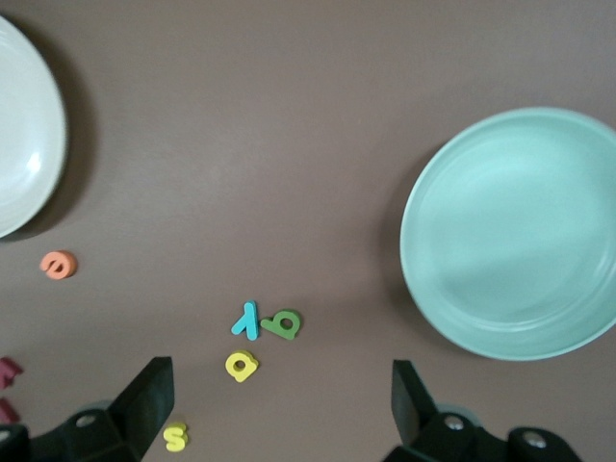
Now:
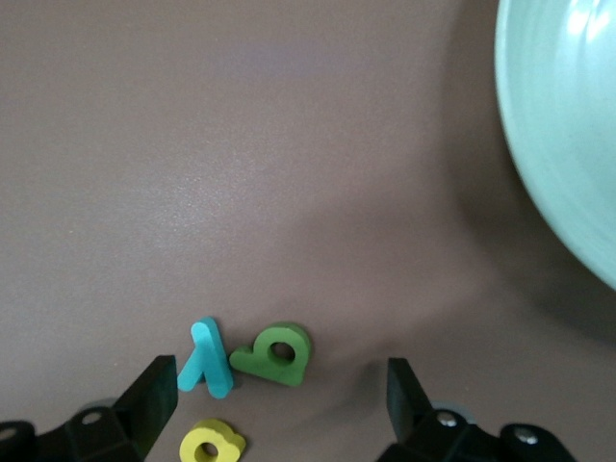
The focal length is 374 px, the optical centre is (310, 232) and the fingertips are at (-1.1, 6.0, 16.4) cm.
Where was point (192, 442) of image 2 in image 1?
[233, 359]
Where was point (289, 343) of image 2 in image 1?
[291, 319]
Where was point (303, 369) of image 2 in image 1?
[295, 332]
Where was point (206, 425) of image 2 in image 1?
[241, 352]
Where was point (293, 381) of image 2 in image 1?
[289, 337]
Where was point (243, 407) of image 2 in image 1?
[261, 346]
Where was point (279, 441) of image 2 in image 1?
[276, 365]
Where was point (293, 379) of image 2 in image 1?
[289, 336]
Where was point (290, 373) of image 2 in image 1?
[289, 333]
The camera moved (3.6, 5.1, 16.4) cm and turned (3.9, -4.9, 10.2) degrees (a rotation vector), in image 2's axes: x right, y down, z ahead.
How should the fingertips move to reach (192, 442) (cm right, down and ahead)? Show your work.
Same point in image 1: (233, 359)
Lens distortion: small
Without the rotation = (233, 359) rotated by (-3.9, 4.9, -10.2) degrees = (290, 395)
Shift in x = 290 - 192 = 98 px
Pixels from centre = 290 - 310 = -20 px
Depth = (focal length × move right - pixels from centre × move ahead) / shift = (374 × 3.6 - (-20) × 16.4) / 98 = (1346.4 - (-328)) / 98 = 1674.4 / 98 = 17.1 cm
Right of the camera = (x - centre x) × depth / focal length = (192 - 310) × 17.1 / 374 = -5.4 cm
Down from the camera = (y - centre y) × depth / focal length = (442 - 232) × 17.1 / 374 = 9.6 cm
Offset = (right, down, depth) - fingertips = (-5.4, 9.6, 17.1) - (-1.1, 6.0, 16.4) = (-4.3, 3.6, 0.7) cm
Would closing now pinch that exact spot? no
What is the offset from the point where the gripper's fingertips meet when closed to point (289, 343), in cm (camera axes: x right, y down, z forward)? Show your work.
Same point in image 1: (291, 319)
Lens distortion: small
Without the rotation = (291, 319) rotated by (-3.9, 4.9, -10.2) degrees = (341, 345)
Shift in x = 341 - 289 = 52 px
Pixels from centre = 341 - 310 = 31 px
Depth = (focal length × move right - pixels from centre × move ahead) / shift = (374 × 3.6 - 31 × 16.4) / 52 = (1346.4 - 508.4) / 52 = 838 / 52 = 16.1 cm
Right of the camera = (x - centre x) × depth / focal length = (289 - 310) × 16.1 / 374 = -0.9 cm
Down from the camera = (y - centre y) × depth / focal length = (343 - 232) × 16.1 / 374 = 4.8 cm
Offset = (right, down, depth) - fingertips = (-0.9, 4.8, 16.1) - (-1.1, 6.0, 16.4) = (0.2, -1.2, -0.3) cm
Would closing now pinch that exact spot? maybe
